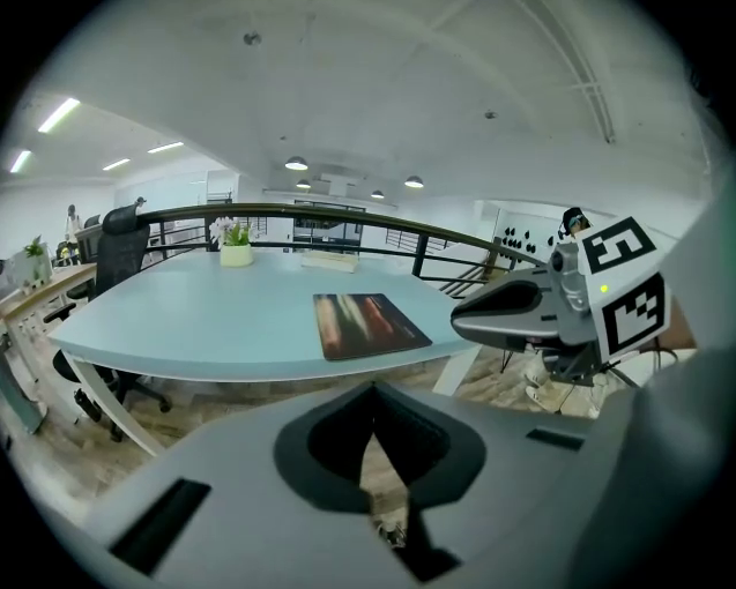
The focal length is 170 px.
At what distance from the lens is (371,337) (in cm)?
29.8

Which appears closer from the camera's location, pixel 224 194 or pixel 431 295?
pixel 431 295

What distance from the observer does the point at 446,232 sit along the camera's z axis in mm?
1224

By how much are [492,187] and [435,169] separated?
1.76 meters

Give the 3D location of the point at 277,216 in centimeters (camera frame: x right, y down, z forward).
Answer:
(-51.1, -44.6, 87.7)

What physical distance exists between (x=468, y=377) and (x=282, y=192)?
7.62 m

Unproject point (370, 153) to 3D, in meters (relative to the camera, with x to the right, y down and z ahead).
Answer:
(0.068, -3.935, 4.049)

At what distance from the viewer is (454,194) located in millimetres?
4041

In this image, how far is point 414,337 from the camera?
315 mm

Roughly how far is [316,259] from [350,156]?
5.34 meters

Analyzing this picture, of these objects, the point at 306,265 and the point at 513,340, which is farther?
the point at 306,265

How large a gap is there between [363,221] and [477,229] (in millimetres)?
4522

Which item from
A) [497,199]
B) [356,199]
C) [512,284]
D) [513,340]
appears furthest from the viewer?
[356,199]

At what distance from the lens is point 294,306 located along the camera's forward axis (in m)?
0.36

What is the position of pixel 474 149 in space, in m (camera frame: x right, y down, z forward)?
(2.303, -3.153, 2.773)

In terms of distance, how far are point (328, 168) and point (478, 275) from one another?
5.56m

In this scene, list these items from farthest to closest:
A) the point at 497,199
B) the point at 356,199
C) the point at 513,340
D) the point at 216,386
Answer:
the point at 356,199 → the point at 497,199 → the point at 216,386 → the point at 513,340

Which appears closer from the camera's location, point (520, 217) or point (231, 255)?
point (231, 255)

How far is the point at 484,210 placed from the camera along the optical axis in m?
4.29

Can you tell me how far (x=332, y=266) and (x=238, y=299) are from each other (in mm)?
375

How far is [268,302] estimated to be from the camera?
1.177ft

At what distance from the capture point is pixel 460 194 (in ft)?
12.75

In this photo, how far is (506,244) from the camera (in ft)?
14.40
